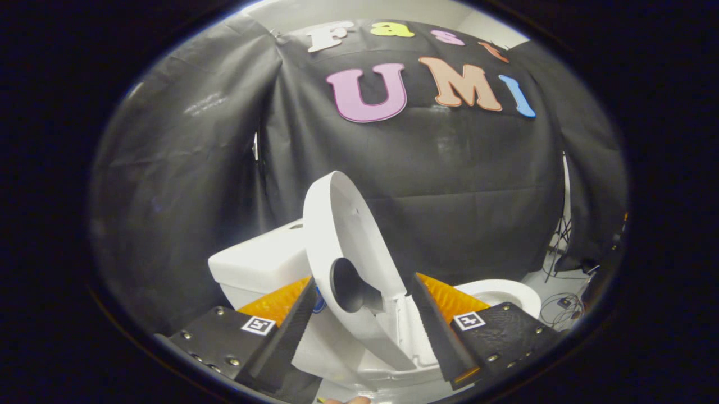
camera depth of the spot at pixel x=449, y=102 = 54.6 cm.
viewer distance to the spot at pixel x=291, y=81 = 59.3 cm.
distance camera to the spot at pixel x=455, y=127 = 57.5 cm.
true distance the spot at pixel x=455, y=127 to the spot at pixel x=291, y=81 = 75.2 cm.
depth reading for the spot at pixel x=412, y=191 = 65.0 cm.
